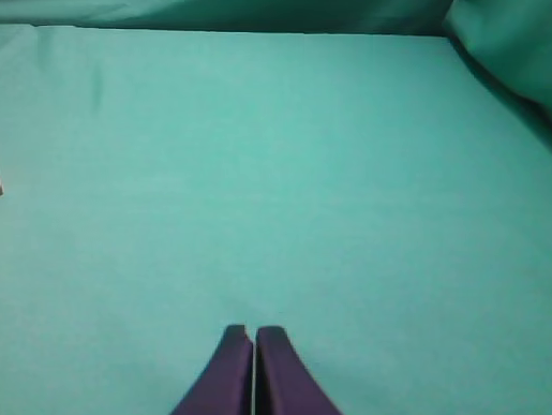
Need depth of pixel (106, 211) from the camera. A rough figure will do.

14 inches.

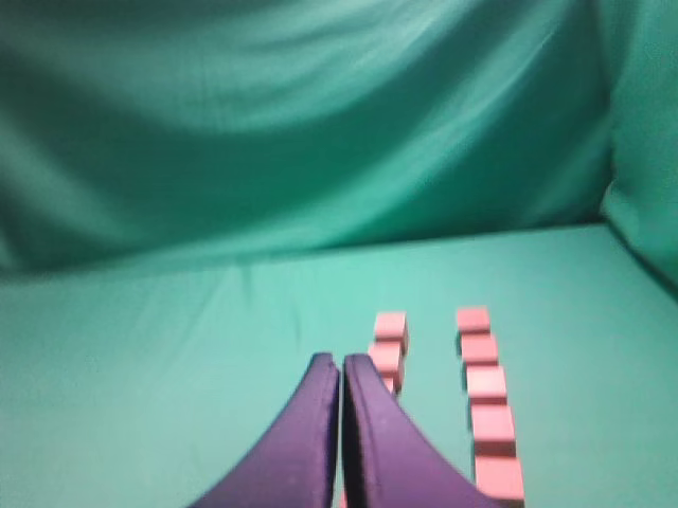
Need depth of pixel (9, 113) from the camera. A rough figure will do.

30 inches.

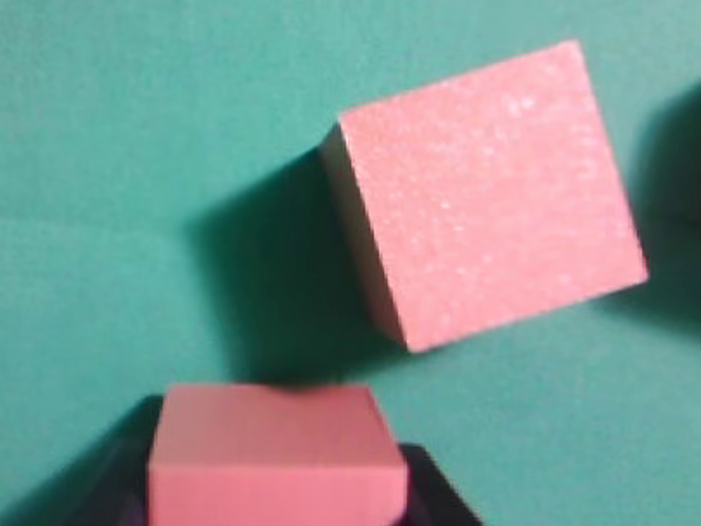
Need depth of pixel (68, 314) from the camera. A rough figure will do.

5 inches.

